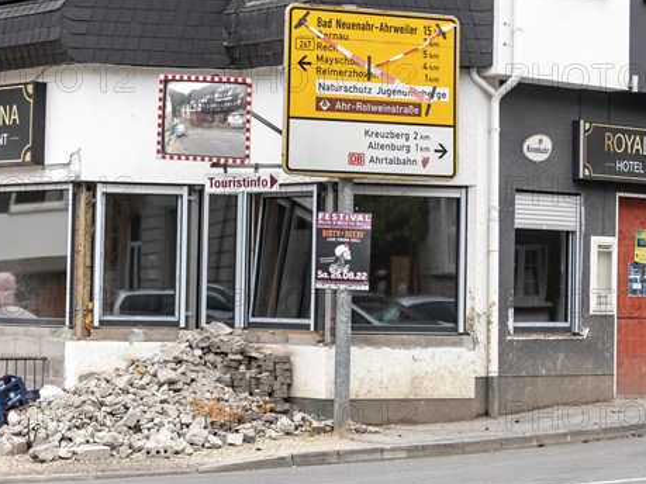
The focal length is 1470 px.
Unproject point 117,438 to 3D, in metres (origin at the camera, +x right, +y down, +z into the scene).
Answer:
(-2.20, 2.10, 15.80)

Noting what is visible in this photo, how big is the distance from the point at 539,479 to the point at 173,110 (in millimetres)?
6923

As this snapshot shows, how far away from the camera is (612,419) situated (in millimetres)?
18245

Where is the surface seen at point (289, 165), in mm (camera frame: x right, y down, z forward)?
(-385, -876, 16774)

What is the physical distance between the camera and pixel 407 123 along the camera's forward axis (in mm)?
17249

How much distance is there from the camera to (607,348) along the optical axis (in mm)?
19794

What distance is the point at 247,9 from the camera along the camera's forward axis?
18.5 m

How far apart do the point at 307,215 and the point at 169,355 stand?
2.47 m

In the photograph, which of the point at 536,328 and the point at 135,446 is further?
the point at 536,328

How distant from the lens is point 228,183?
17467mm

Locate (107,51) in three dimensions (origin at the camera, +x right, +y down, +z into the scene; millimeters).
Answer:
(-2703, -2394, 18494)

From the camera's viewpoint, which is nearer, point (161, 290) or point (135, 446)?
point (135, 446)

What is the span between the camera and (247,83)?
18.0 metres

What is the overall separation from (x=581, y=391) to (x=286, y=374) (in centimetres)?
419

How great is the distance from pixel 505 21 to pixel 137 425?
271 inches

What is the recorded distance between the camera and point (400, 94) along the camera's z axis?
56.6 feet

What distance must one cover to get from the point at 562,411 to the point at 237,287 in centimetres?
450

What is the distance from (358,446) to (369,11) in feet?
16.5

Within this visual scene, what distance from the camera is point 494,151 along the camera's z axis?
18658mm

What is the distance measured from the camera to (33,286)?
19.6 meters
